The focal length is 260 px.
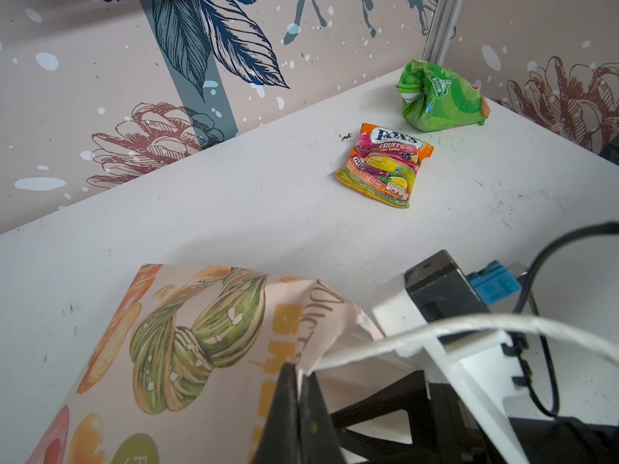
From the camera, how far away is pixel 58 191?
1.498ft

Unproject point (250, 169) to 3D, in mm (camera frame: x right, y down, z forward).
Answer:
(-117, -115, 504)

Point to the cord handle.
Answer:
(488,325)

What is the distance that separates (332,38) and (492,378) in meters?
0.629

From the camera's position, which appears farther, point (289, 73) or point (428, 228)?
point (289, 73)

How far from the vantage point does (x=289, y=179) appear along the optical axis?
0.483 meters

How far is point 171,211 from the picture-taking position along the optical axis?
0.450 m

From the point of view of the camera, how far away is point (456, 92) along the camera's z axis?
0.482m

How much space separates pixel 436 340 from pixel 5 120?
23.63 inches

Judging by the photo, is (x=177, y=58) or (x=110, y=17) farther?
(x=177, y=58)

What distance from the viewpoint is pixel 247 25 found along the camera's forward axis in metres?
0.462

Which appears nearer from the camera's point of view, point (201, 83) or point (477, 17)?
point (201, 83)

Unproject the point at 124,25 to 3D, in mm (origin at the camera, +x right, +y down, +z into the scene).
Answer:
(-280, -291, 372)

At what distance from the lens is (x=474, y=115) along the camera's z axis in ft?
1.714

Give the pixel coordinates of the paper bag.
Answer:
[174,341]

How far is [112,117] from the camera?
1.423 ft

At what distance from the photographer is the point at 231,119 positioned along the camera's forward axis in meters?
0.553

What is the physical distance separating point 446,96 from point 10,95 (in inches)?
27.19

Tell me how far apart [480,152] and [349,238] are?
1.028 ft
